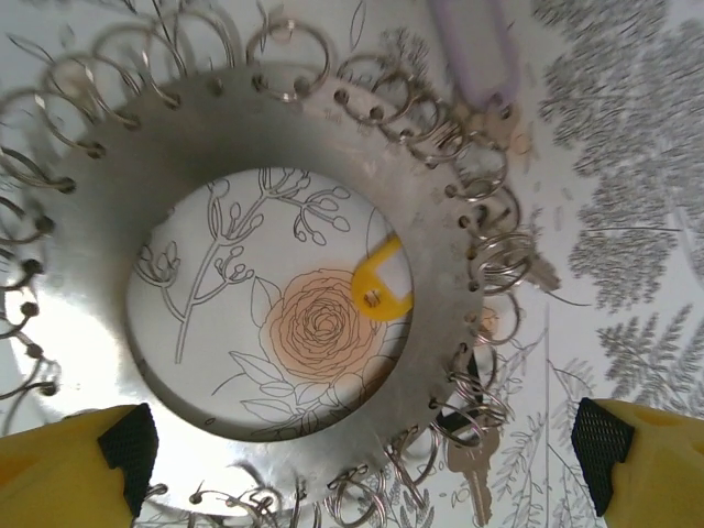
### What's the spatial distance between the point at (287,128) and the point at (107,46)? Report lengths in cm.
Around 4.9 cm.

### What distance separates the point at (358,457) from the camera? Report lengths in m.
Around 0.152 m.

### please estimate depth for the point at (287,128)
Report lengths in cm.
Around 12.4 cm.

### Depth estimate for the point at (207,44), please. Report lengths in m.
Around 0.115 m.

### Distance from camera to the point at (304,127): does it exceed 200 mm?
No.

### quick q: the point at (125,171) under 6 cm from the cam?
No.

